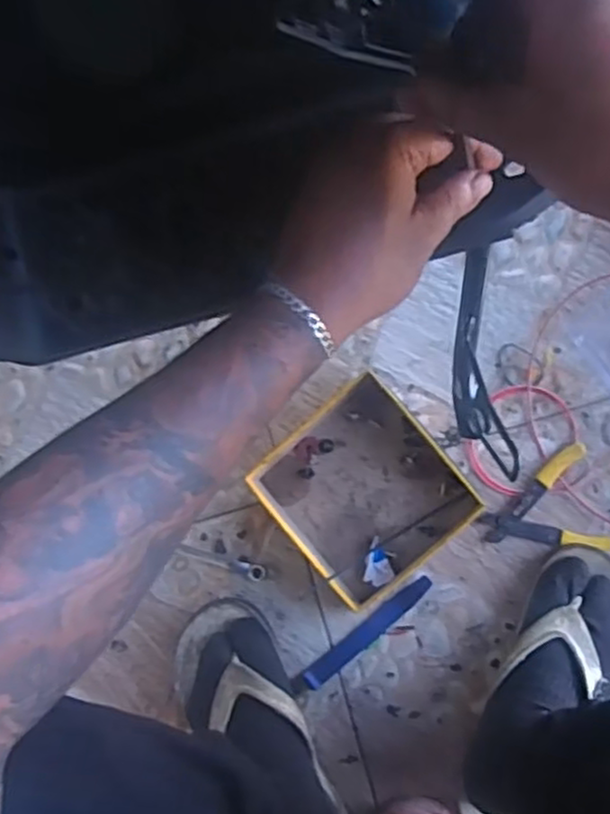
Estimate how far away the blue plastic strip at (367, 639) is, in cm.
70.9
